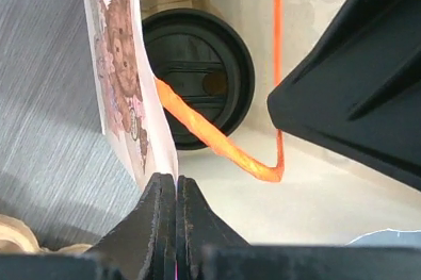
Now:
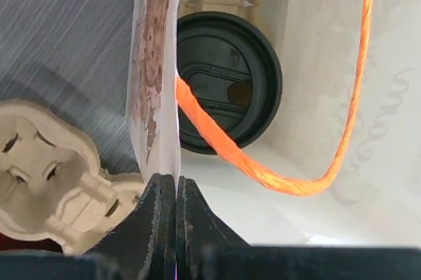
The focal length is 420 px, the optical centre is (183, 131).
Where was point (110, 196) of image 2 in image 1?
hidden
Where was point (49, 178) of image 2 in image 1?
out of view
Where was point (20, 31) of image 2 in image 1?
out of view
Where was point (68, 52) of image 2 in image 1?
out of view
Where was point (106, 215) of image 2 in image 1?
out of view
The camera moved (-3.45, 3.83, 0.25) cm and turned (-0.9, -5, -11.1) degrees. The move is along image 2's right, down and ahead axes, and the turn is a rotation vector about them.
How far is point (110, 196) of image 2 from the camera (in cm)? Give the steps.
In image 1: hidden, so can't triangulate
Estimated depth ~ 34.8 cm
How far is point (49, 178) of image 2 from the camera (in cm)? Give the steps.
In image 1: out of view, so can't triangulate
Estimated depth ~ 37.5 cm
